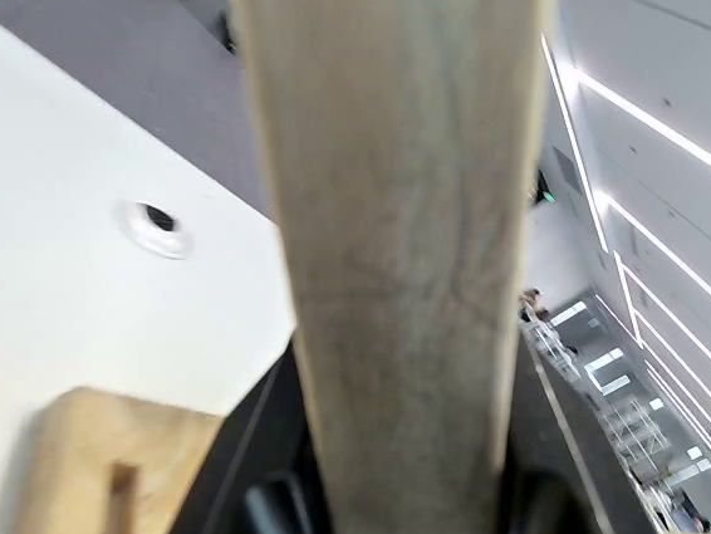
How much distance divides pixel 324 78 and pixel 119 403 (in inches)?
9.22

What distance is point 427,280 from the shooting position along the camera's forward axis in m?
0.048

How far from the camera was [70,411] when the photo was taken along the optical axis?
0.197 m

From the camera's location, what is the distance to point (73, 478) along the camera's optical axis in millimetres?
180

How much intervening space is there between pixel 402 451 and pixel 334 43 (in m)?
0.052

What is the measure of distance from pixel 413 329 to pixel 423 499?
0.088ft

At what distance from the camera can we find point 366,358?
5.1 cm

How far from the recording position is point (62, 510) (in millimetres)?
169

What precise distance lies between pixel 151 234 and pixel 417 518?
0.358m

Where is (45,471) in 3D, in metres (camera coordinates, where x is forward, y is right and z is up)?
(0.177, -0.141, -0.094)

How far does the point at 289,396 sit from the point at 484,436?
0.030 m

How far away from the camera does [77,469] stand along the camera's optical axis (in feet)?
0.602

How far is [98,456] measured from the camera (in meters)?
0.194

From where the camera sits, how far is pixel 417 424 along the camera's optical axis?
0.052 m

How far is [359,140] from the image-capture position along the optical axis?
4.4 cm

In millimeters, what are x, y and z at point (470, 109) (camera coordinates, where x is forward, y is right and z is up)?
(42, 13, 17)

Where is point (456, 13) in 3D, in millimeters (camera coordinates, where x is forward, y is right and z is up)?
(40, 10, 26)

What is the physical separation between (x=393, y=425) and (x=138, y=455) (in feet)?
0.696
